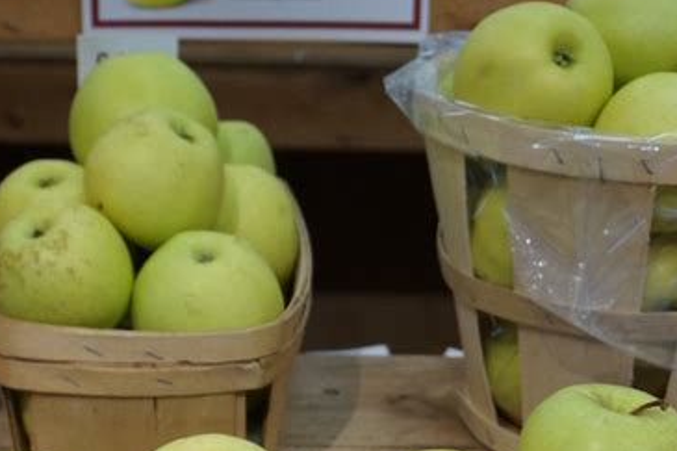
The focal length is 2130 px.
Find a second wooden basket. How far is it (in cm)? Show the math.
Pixel: (141, 381)
Opposite edges: (4, 396), (290, 366)
Span in the image = sqrt((290 - 4)^2 + (396 - 366)^2) = 288 px
Actual span ≈ 14.3 cm
Distance = focal length * actual span / span in the image = 2130 * 14.3 / 288 = 105.8 cm
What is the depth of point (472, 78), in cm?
108.4
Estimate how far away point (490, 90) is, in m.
1.074
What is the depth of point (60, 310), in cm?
106.4
